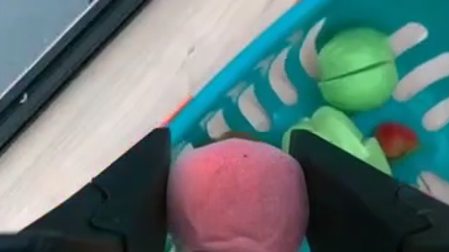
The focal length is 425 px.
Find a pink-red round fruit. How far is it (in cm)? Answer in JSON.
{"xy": [237, 208], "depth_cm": 8.3}
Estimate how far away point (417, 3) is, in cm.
22.5
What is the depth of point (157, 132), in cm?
10.5
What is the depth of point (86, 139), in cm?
27.5
